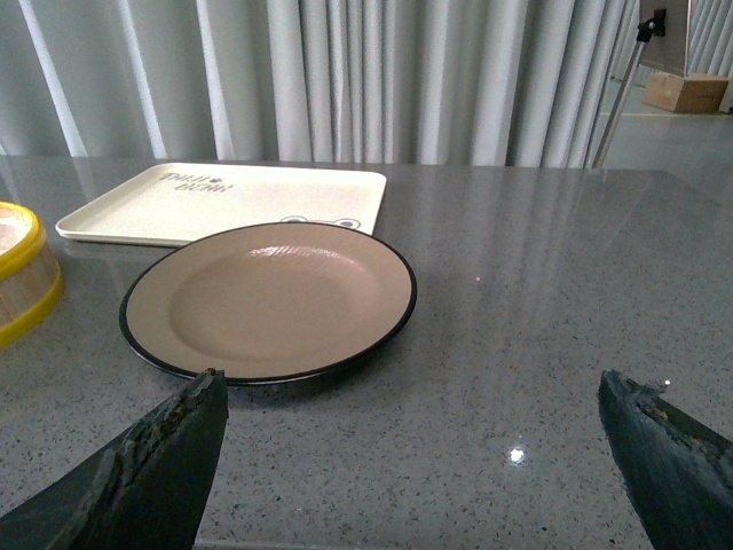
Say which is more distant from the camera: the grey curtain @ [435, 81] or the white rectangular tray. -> The grey curtain.
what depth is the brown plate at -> 0.392 m.
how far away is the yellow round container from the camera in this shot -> 0.379 m.
